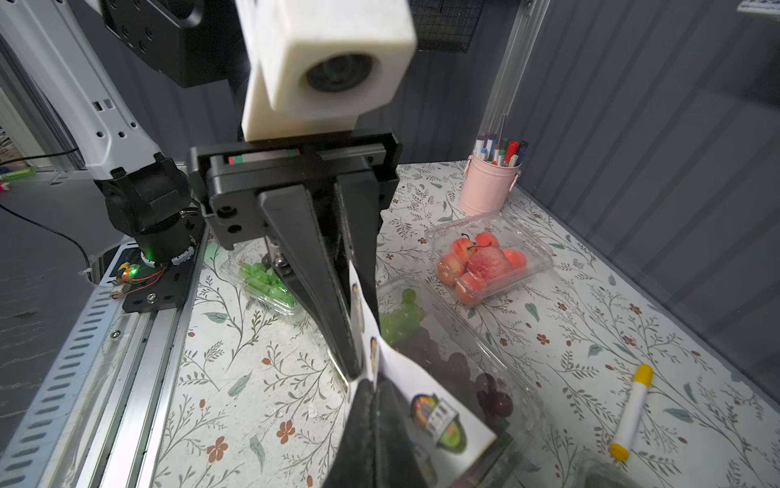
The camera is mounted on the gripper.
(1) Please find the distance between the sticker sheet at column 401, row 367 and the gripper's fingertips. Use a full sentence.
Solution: The straight-line distance between the gripper tips and the sticker sheet at column 401, row 367 is 0.013 meters.
